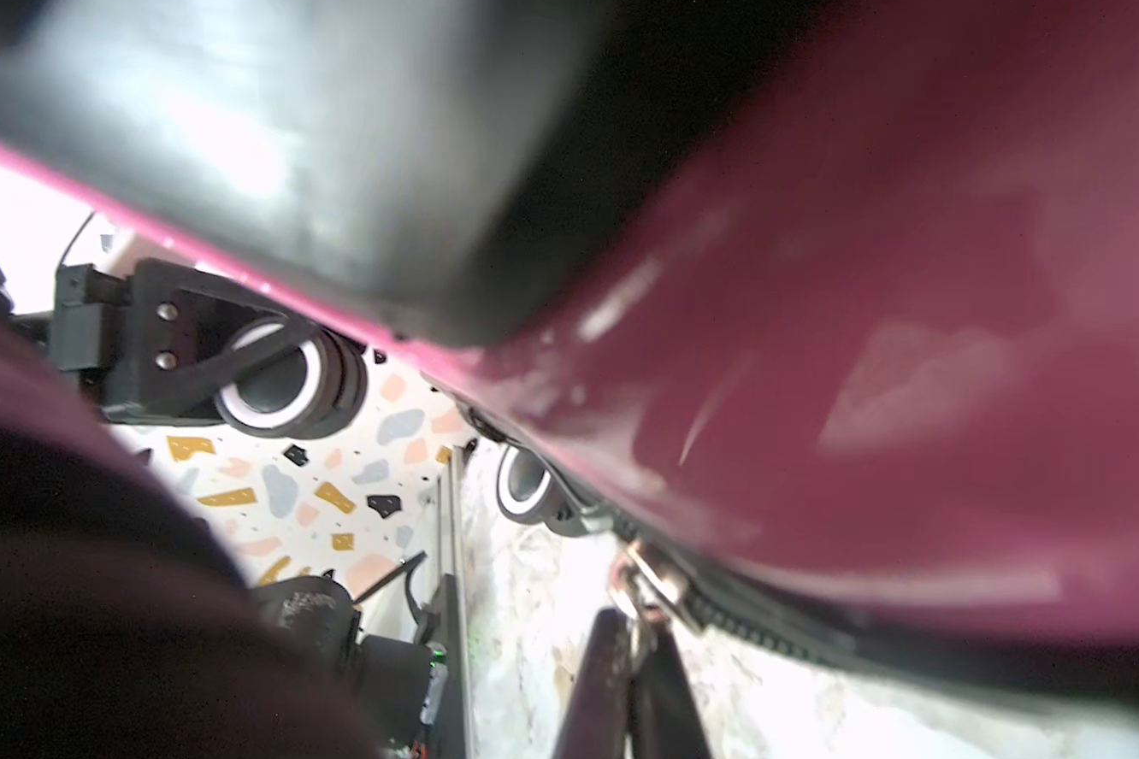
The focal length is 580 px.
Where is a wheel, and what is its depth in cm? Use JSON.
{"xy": [301, 397], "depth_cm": 27.3}
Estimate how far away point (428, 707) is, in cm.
42.1
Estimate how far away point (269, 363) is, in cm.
26.9
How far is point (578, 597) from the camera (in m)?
0.33
